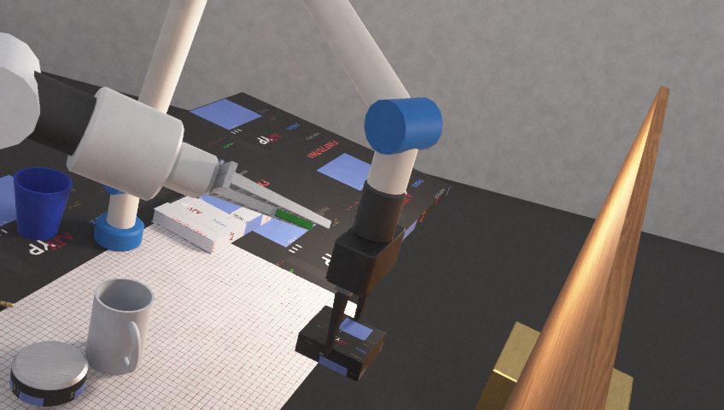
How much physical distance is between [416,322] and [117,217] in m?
1.93

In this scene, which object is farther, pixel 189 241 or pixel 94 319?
pixel 189 241

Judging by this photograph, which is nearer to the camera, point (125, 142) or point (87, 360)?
point (125, 142)

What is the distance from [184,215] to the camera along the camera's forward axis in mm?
1304

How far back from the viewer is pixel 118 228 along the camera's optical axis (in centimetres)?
119.5

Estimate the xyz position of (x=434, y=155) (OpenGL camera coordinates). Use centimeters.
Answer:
(40.4, 27.5, -428.0)

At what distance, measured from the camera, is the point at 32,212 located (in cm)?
113.5

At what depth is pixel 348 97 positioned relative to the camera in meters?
4.12

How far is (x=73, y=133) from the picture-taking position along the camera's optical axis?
58.4 cm

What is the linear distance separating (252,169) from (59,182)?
47.3 centimetres

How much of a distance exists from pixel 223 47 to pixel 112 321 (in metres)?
3.24

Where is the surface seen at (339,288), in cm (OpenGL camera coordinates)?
(-2.4, -9.0, -82.4)

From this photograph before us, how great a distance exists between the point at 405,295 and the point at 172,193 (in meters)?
1.84

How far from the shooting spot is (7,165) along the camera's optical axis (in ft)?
10.25

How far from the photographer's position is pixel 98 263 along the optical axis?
116.0 cm

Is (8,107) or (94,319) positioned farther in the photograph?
(94,319)

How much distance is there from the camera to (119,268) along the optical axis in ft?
3.82
